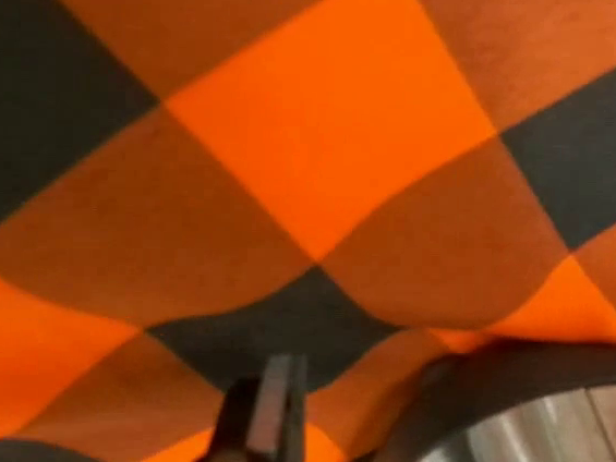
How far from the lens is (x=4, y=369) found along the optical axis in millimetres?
152

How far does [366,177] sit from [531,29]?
1.36 inches

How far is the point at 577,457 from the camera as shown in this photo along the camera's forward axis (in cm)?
14.4

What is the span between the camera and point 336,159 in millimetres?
131

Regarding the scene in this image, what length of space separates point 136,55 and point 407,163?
1.81 inches

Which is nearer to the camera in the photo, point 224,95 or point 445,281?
point 224,95

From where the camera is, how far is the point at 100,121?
0.393 ft

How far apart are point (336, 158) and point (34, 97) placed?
45mm

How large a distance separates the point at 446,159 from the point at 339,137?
0.76 inches

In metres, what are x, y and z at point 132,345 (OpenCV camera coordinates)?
(-0.033, 0.022, 0.154)

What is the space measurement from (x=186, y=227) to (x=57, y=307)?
0.03 metres

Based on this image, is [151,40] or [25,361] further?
[25,361]

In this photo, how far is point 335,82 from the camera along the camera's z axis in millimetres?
121

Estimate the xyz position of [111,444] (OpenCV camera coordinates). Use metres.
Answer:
(-0.042, 0.046, 0.174)

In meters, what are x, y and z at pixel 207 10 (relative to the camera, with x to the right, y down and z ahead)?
(-0.013, -0.029, 0.111)

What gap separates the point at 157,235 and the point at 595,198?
7.9 centimetres

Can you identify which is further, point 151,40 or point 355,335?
point 355,335

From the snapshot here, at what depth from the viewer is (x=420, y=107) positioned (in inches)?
4.96

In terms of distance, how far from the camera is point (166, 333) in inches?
6.01

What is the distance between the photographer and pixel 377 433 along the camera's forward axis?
18.7cm

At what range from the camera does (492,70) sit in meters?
0.12
